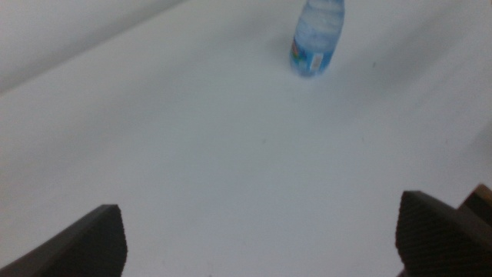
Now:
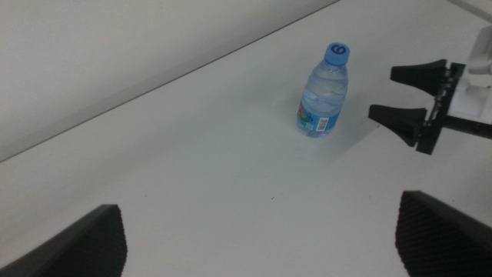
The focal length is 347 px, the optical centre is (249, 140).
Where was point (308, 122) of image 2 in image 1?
[302, 60]
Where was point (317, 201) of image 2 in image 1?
[310, 142]
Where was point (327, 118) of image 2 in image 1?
[321, 55]
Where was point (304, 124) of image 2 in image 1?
[297, 62]
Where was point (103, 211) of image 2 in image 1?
on the gripper
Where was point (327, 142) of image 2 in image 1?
[321, 82]
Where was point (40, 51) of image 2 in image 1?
out of view
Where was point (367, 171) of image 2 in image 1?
[361, 111]
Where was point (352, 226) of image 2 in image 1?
[344, 166]
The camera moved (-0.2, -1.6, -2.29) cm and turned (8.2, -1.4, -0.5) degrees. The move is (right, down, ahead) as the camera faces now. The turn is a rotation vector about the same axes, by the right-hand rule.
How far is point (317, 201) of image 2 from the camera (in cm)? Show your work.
Same point in image 1: (310, 142)
Lens distortion: small
Without the rotation = (310, 142) rotated by (-8.2, 1.4, 0.5) degrees = (319, 193)
Disparity in y = 193 - 201 = -8 px, too small to triangulate
Estimated depth: about 50.7 cm
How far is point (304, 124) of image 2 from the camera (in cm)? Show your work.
Same point in image 1: (297, 62)
Lens distortion: small
Without the rotation = (297, 62) rotated by (-8.2, 1.4, 0.5) degrees = (305, 113)
Disparity in y = 113 - 124 = -11 px
Pixels from centre = 113 - 140 = -27 px
Depth = (focal length * move down - pixels from centre * move ahead) / disparity = (347 * (-1.6) - (-27) * (-2.29)) / (-11) = (-555.2 - 61.83) / (-11) = -617.03 / (-11) = 56.1 cm
